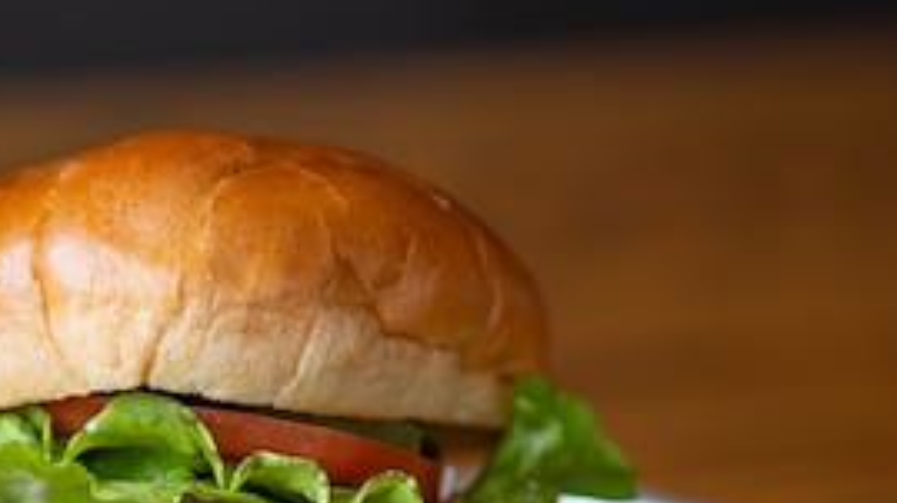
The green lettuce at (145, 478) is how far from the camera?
0.664 m
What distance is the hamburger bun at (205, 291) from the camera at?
0.649 m
